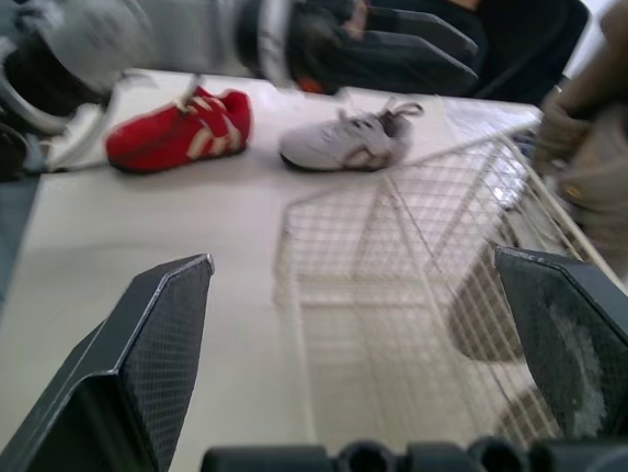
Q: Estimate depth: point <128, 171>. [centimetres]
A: 44.8 cm.
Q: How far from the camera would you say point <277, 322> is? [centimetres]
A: Maybe 36.4 cm.
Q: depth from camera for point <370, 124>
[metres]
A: 0.500 m from the camera.
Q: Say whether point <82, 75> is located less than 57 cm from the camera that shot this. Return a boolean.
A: true
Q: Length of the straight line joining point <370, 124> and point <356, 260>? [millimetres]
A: About 173 mm, straight-line.
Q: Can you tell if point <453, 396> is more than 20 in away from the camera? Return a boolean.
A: false
